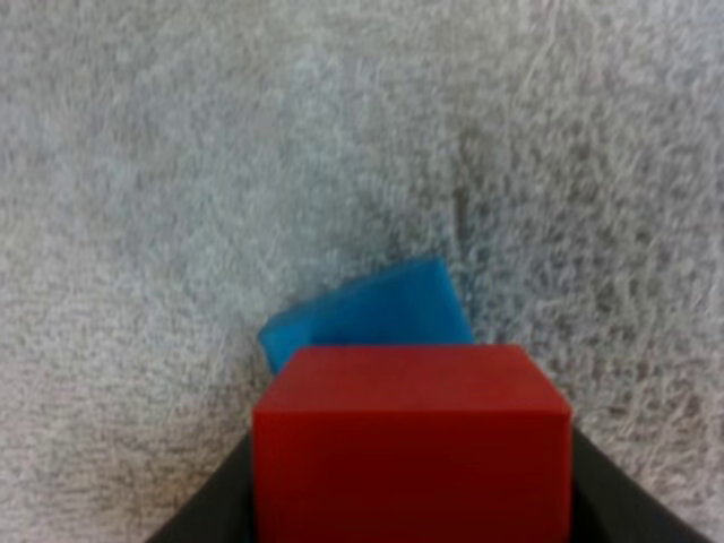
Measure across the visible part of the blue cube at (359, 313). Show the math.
True size ≈ 3.8 cm
Endpoints: (263, 329), (457, 298)
Size in the image = √((457 − 263)² + (329 − 298)²) = 196 px
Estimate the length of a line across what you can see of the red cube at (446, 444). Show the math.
True size ≈ 3.8 cm
Endpoints: (253, 444), (570, 444)
Size in the image = 570 − 253 = 317 px
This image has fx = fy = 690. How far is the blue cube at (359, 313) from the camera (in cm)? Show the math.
Distance = focal length × true size ÷ size in the image = 690 × 3.8 ÷ 196 = 13.4 cm
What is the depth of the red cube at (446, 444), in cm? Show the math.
Distance = focal length × true size ÷ size in the image = 690 × 3.8 ÷ 317 = 8.3 cm
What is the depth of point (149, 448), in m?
0.165
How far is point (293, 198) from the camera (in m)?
0.164
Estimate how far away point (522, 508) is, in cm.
8.3
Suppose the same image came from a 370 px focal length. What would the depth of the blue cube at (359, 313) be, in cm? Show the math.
Distance = focal length × true size ÷ size in the image = 370 × 3.8 ÷ 196 = 7.2 cm
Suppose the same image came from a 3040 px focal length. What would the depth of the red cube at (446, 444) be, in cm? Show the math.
Distance = focal length × true size ÷ size in the image = 3040 × 3.8 ÷ 317 = 36.4 cm
